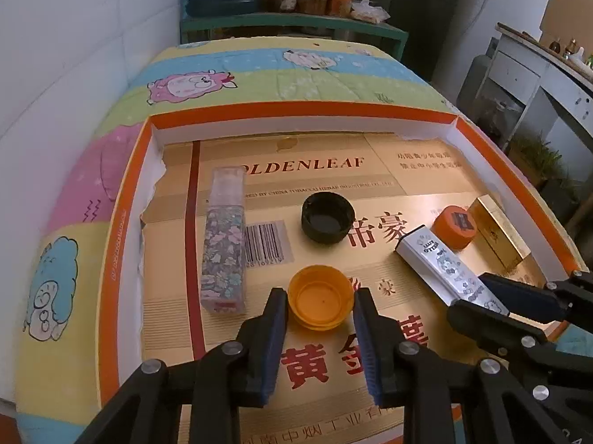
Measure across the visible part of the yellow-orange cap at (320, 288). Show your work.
Actual size ≈ 3.1 cm
Edges: (320, 264), (320, 331)
Size in the image = 331 - 264 = 67 px
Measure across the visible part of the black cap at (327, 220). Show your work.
Actual size ≈ 3.2 cm
Edges: (327, 192), (327, 245)
Size in the image = 245 - 192 = 53 px
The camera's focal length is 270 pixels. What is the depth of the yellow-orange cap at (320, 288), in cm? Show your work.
Distance from the camera = focal length * actual size / size in the image = 270 * 3.1 / 67 = 12.5 cm
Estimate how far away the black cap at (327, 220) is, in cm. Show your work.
Distance from the camera = focal length * actual size / size in the image = 270 * 3.2 / 53 = 16.3 cm
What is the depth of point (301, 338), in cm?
12.2
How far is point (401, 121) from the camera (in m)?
0.244
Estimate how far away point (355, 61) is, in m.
0.424
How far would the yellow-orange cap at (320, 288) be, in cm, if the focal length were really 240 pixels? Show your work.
Distance from the camera = focal length * actual size / size in the image = 240 * 3.1 / 67 = 11.1 cm
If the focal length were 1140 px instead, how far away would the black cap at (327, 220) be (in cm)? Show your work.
Distance from the camera = focal length * actual size / size in the image = 1140 * 3.2 / 53 = 68.8 cm
